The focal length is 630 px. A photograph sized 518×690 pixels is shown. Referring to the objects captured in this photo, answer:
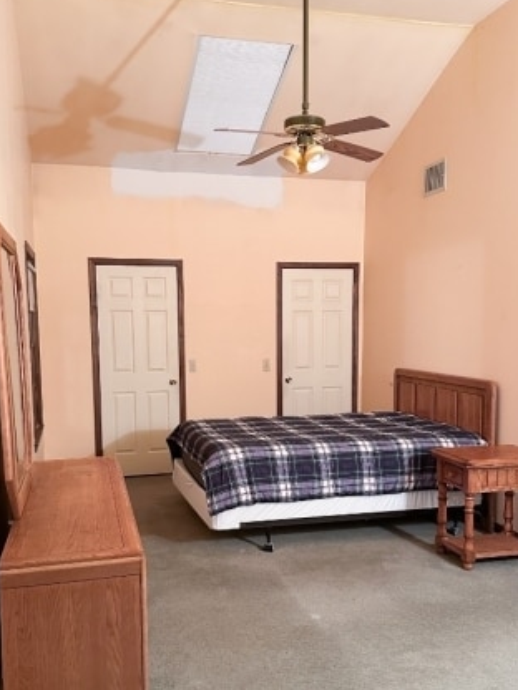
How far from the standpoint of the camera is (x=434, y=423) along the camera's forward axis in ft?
16.5

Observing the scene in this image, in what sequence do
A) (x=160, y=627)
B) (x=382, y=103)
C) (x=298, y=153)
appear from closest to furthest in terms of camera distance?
(x=160, y=627), (x=298, y=153), (x=382, y=103)

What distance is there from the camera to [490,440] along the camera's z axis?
177 inches

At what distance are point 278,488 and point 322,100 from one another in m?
3.40

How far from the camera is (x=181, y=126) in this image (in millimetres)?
5648

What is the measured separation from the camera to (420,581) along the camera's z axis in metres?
3.56

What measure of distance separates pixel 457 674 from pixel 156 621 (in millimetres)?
1421

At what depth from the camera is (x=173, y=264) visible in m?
6.34

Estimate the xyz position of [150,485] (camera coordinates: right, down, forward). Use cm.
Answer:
(-103, 134, 588)

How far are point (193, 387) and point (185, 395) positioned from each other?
0.12 m

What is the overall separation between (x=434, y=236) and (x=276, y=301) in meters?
1.86

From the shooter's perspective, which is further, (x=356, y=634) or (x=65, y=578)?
(x=356, y=634)

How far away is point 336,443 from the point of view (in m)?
4.31

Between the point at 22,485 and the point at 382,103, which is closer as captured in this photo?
the point at 22,485

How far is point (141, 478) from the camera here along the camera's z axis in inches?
242

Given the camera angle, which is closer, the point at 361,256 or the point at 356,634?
the point at 356,634

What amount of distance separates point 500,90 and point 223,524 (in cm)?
351

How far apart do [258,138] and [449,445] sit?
10.6 feet

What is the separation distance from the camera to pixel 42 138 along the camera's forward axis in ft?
18.4

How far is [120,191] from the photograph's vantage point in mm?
6191

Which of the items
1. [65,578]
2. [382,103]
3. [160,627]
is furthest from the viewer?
[382,103]

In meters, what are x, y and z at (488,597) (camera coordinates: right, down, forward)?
(1.24, 1.37, 3.33)

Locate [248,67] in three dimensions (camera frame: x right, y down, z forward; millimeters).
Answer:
(-88, -2152, 5084)
